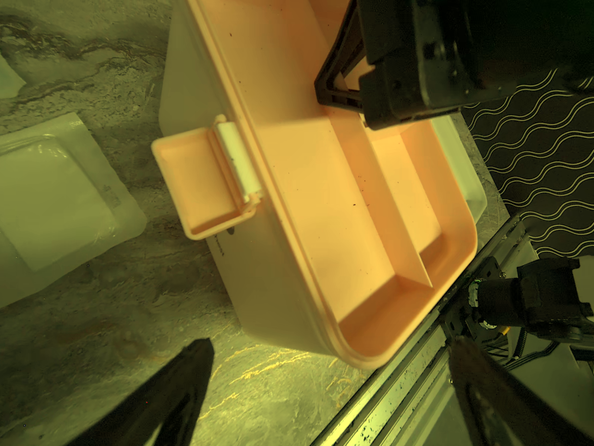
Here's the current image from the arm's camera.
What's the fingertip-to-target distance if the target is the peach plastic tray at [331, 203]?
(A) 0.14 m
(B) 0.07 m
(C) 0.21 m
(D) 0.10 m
(D) 0.10 m
